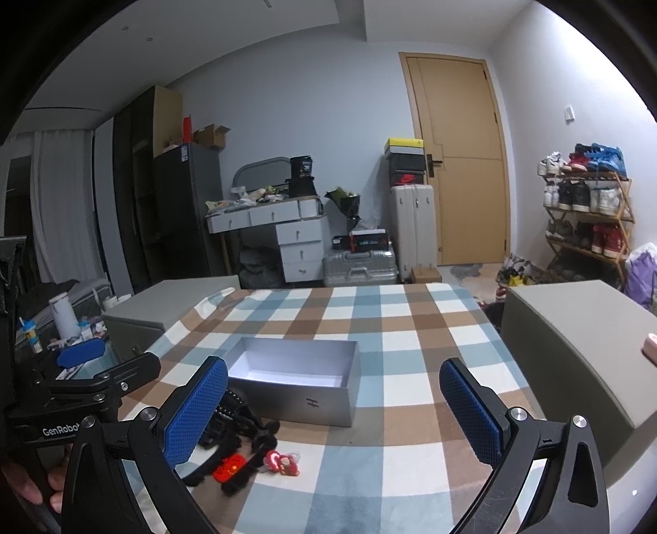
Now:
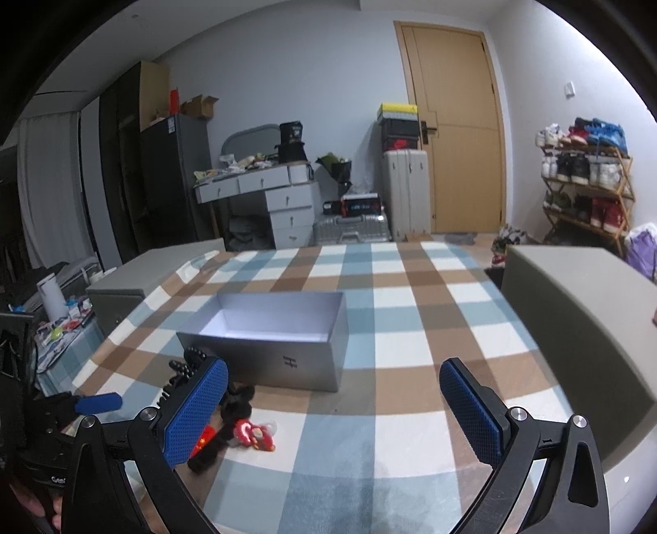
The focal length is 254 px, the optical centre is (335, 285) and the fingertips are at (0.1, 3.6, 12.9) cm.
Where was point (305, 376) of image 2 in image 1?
[324, 414]
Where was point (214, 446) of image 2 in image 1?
[246, 472]
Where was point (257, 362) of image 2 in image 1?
[282, 401]
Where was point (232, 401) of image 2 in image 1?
[261, 435]
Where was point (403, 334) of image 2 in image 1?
[408, 376]
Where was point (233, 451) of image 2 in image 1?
[262, 476]
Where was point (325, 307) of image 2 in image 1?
[340, 354]
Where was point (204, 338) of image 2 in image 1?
[232, 380]
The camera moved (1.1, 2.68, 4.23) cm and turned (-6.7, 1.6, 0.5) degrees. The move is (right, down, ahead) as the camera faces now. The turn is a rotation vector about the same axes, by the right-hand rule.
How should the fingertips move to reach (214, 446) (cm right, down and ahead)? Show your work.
Same point in image 1: (246, 472)
Lens distortion: too large to triangulate
Estimated depth ≈ 16.7 cm
Right of the camera ≈ -10.3 cm
Down from the camera ≈ 13.8 cm
Offset = (right, down, depth) - fingertips = (-10.3, 13.8, 16.7) - (0.1, 3.6, 12.9) = (-10.4, 10.2, 3.8) cm
Between the fingers? no
